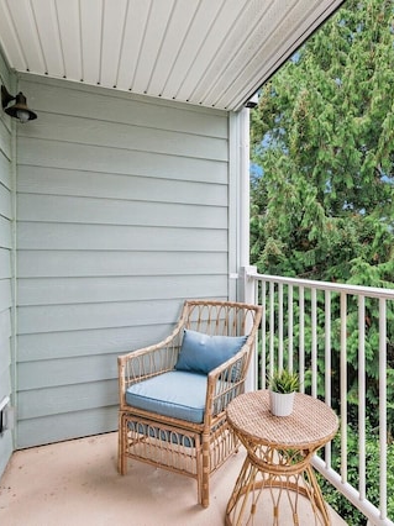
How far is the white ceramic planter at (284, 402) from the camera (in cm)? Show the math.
Edges: (269, 404), (294, 404)
Physical span ≈ 10.1 cm
Span in the image = 294 - 269 = 25 px
Focal length ≈ 350 px
Depth = focal length * physical span / span in the image = 350 * 10.1 / 25 = 141.4 cm
